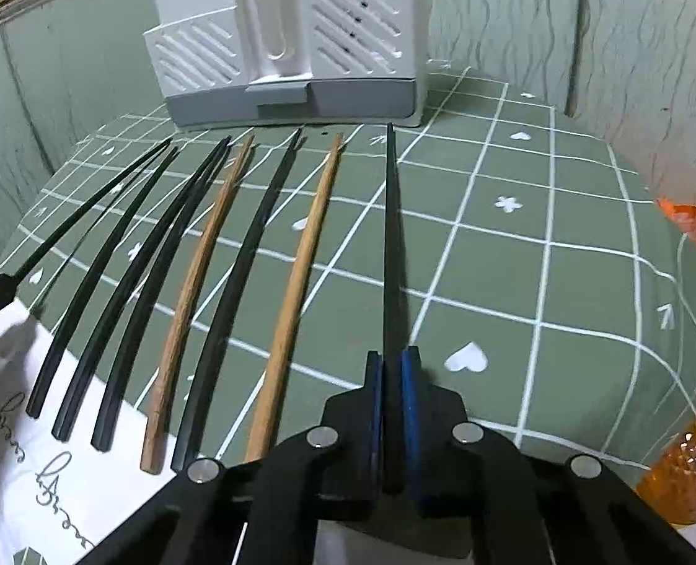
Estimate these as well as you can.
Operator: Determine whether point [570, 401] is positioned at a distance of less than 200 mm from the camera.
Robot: Yes
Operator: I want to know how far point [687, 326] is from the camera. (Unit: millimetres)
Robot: 141
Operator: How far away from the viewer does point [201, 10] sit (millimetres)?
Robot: 242
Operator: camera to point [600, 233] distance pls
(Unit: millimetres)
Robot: 166
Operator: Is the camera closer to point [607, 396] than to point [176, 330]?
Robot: Yes
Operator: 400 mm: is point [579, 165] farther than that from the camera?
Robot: No
